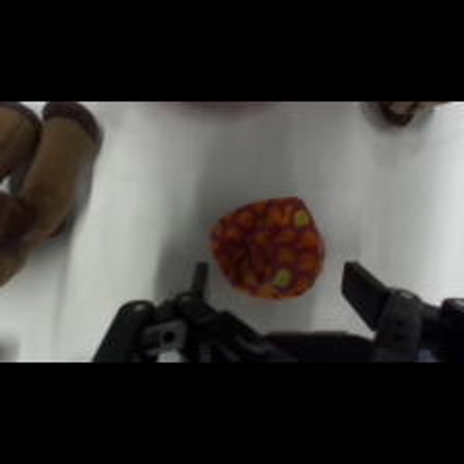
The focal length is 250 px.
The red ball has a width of 6.4 centimeters.
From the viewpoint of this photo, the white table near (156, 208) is 19.0 centimeters away.
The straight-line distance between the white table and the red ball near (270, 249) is 9.4 centimeters.
